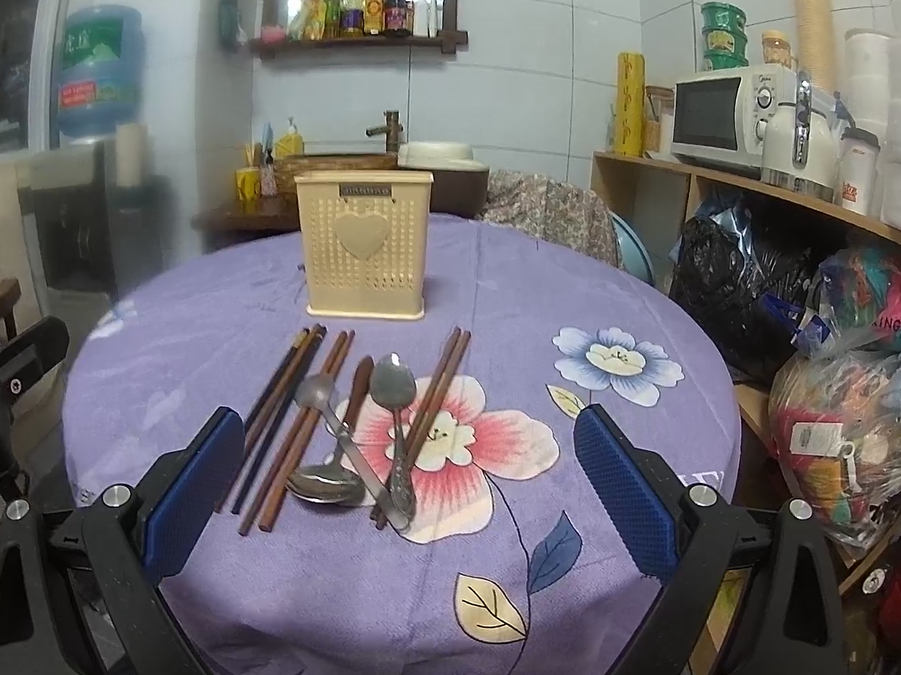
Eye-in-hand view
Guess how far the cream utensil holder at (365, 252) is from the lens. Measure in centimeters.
Close to 42.4 cm.
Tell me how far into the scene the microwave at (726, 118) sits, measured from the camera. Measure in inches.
Around 27.3 in.
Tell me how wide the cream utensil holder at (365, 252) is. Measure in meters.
Looks like 0.129 m.
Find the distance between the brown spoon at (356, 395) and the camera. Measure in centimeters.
31.1 cm, roughly.
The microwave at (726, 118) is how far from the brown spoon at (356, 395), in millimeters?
Best guess: 1017 mm.
